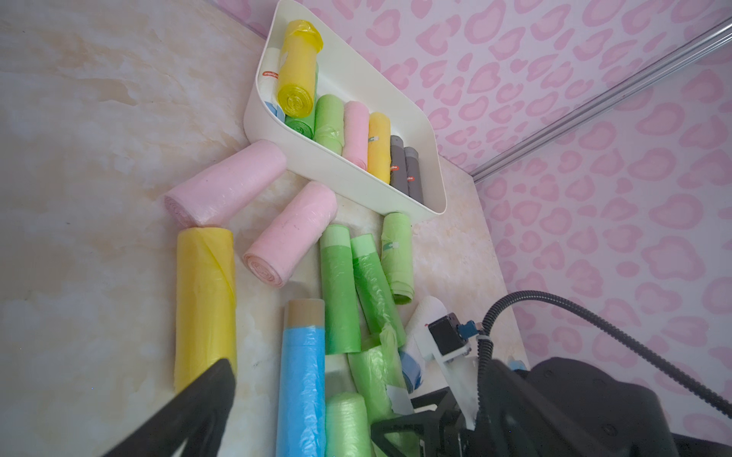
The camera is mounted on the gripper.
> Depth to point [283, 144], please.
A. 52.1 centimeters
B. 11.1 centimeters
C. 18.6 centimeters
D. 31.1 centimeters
D.
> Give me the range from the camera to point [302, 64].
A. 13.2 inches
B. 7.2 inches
A.
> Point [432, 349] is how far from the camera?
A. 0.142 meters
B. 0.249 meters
B.
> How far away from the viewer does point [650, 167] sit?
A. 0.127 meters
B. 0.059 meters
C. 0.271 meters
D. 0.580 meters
D.
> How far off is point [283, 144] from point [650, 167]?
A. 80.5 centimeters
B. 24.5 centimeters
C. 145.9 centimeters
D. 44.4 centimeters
A.
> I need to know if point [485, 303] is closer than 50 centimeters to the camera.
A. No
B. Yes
A.
